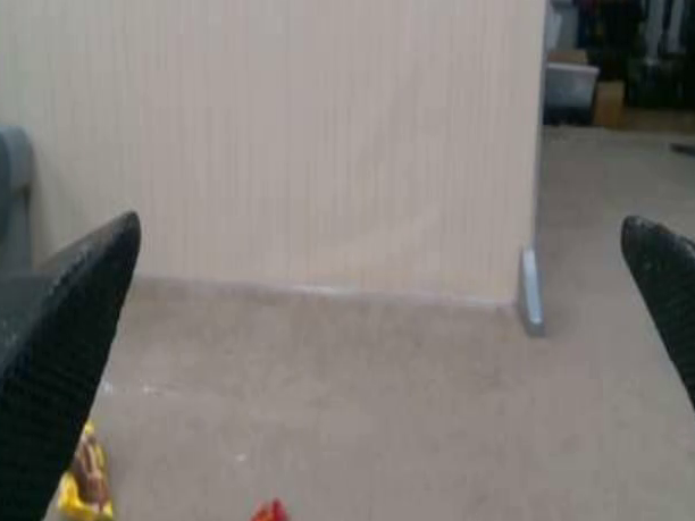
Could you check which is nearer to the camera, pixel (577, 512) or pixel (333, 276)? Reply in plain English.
Pixel (577, 512) is closest.
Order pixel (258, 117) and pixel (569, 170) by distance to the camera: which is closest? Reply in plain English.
Pixel (258, 117), by the look of it.
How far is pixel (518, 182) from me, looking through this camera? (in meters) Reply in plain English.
The camera is 1.26 m from pixel (518, 182).
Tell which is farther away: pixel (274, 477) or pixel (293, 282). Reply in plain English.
Pixel (293, 282) is the more distant one.
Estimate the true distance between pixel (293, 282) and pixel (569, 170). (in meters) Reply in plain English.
I get 1.73 m.
